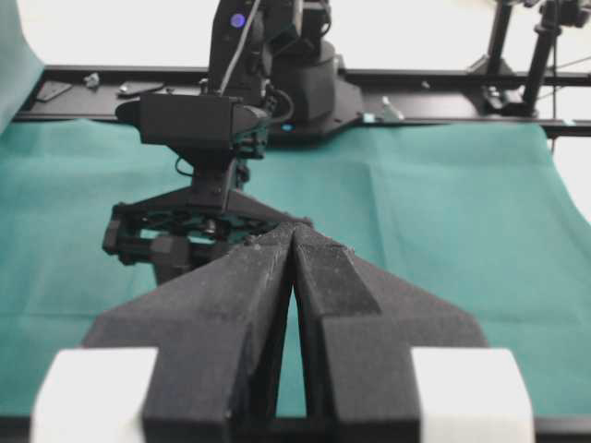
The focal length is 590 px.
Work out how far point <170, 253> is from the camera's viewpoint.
Approx. 33.9 centimeters
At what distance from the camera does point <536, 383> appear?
Approx. 43.3 centimeters
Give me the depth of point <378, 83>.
Approx. 78.2 centimeters
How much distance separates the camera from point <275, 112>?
Approx. 65.0 centimeters
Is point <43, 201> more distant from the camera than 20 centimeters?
Yep
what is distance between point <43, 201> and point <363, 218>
Approx. 30.4 centimeters
